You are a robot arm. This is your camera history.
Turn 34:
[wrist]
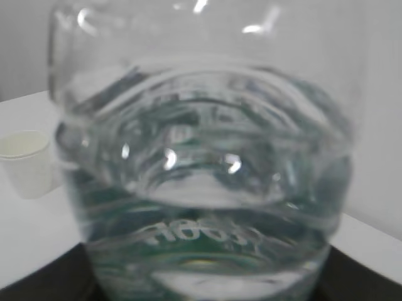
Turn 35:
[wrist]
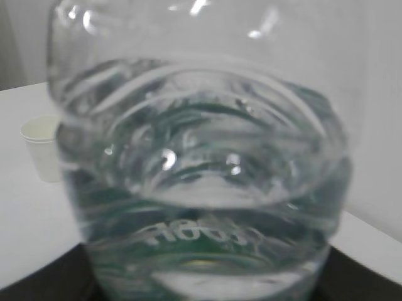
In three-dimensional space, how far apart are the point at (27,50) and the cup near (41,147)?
0.605 m
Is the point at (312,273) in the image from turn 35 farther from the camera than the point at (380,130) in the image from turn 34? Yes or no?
No
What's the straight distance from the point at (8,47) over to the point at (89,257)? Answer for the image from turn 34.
0.924 m
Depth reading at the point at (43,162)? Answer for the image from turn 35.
0.456 m
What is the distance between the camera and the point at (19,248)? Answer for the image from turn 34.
0.401 m
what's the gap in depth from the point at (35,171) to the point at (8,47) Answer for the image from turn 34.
0.367 m
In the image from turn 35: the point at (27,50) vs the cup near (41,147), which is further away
The point at (27,50)
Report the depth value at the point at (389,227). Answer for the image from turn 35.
0.467 m
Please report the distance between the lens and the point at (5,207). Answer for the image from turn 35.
0.437 m
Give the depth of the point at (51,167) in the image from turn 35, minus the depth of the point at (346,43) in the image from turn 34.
0.081 m
